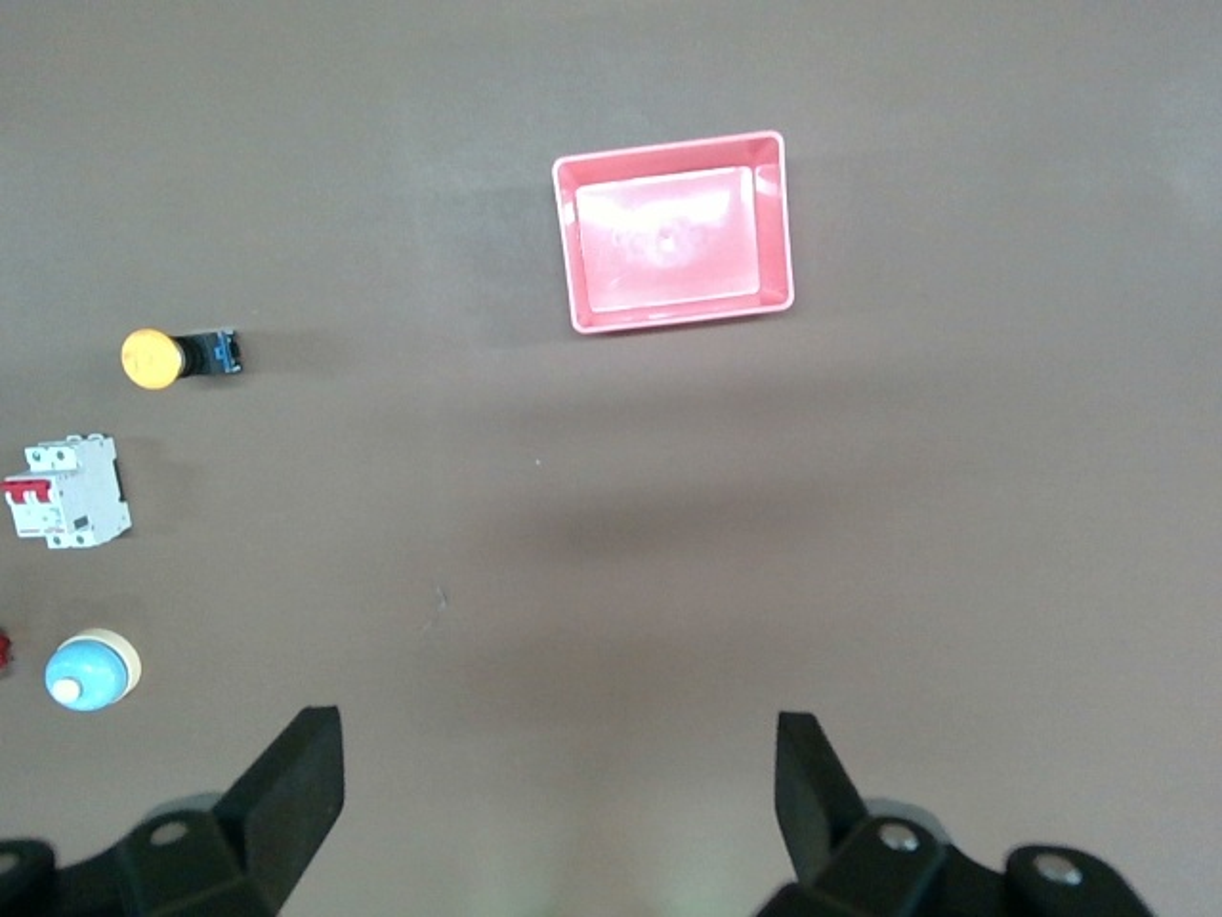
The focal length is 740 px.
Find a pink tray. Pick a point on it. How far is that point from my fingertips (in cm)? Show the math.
Where the fingertips would meet: pixel (567, 730), depth ≈ 16.4 cm
Pink tray: pixel (673, 228), depth ≈ 52.8 cm
Forward = object depth - fingertip depth = 52.8 - 16.4 = 36.4 cm
Right of the fingertips ≈ 5.2 cm
Down from the fingertips ≈ -22.7 cm
Total distance = sqrt(forward^2 + right^2 + down^2) = sqrt(36.4^2 + 5.2^2 + (-22.7)^2) = 43.2 cm
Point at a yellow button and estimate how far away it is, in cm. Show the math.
Position in the image: (155, 362)
Edges: (122, 345), (181, 374)
Span in pixels = sqrt((181 - 122)^2 + (374 - 345)^2) = 66 px
Physical span ≈ 4.0 cm
Depth = focal length * physical span / span in pixels = 740 * 4.0 / 66 = 44.8 cm
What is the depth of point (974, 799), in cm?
63.0
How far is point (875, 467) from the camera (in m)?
0.567
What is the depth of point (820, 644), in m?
0.599
